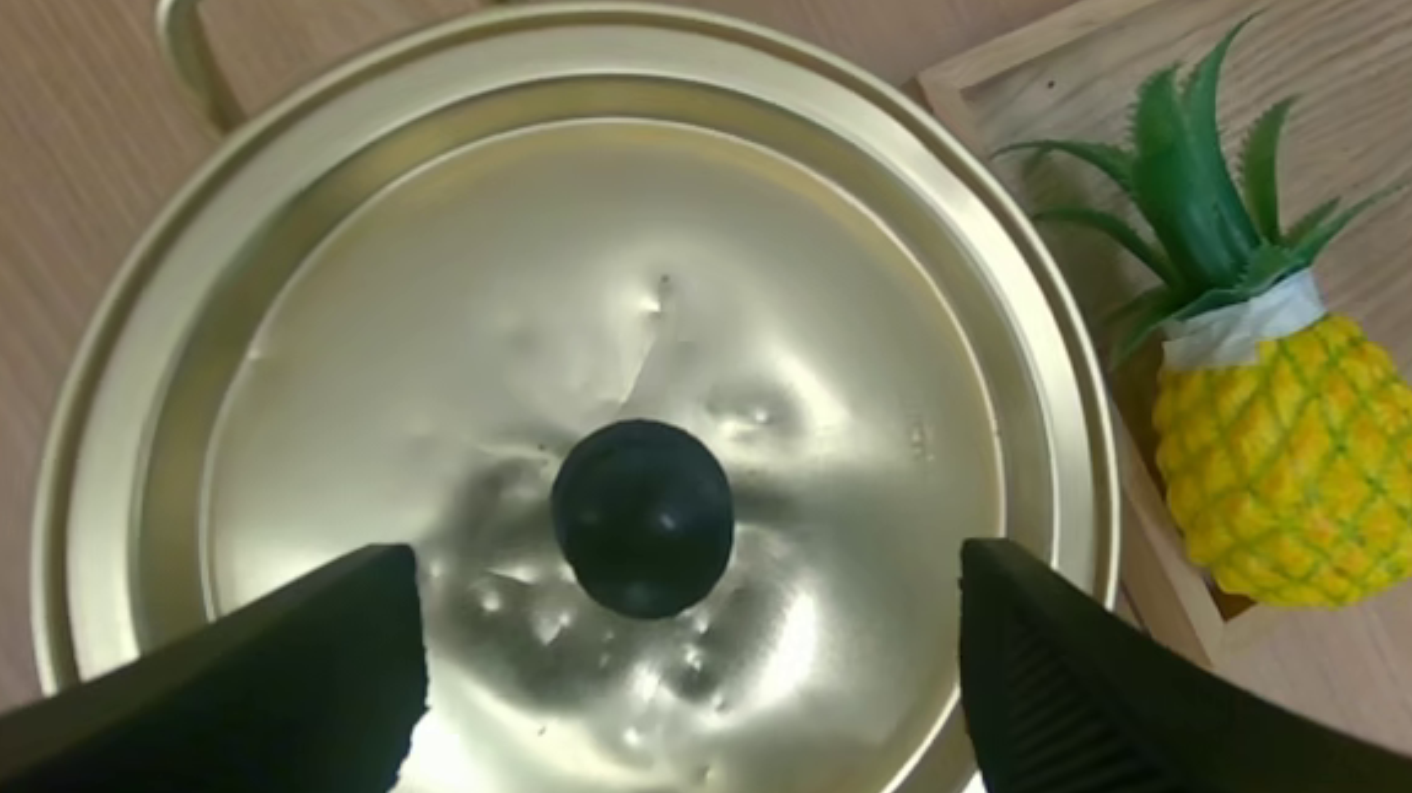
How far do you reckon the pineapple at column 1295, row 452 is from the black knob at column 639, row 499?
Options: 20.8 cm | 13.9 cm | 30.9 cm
13.9 cm
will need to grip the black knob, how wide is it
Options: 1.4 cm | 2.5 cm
2.5 cm
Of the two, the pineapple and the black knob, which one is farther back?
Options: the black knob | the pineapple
the pineapple
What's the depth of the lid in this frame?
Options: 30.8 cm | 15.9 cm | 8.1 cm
15.9 cm
